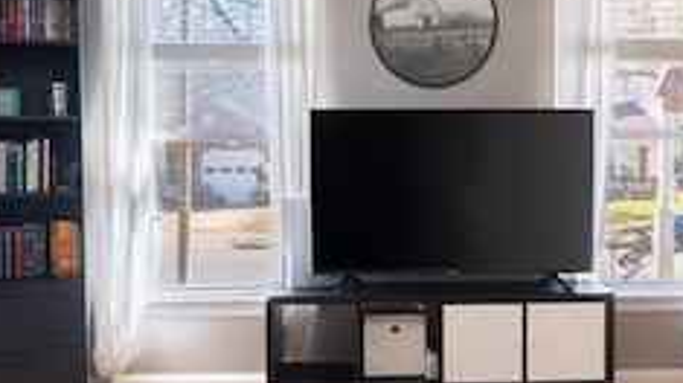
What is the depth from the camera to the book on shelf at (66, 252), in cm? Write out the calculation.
Opposite edges: (64, 219), (64, 277)
Physical size parallel to the image plane ~ 25.5 cm
Size in pixels = 277 - 219 = 58 px
Focal length ~ 900 px
Distance from the camera = focal length * physical size / size in pixels = 900 * 25.5 / 58 = 395.7 cm
